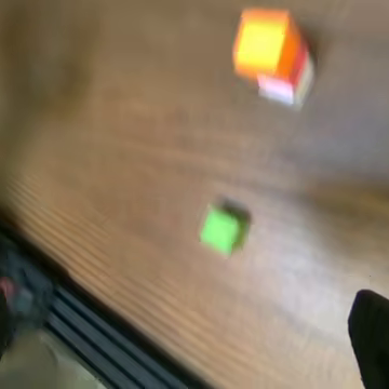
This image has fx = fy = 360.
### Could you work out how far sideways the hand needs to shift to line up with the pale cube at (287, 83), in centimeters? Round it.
Roughly 6 centimeters to the right for the pale cube at (287, 83).

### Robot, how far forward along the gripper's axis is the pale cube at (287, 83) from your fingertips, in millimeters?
Close to 153 millimeters.

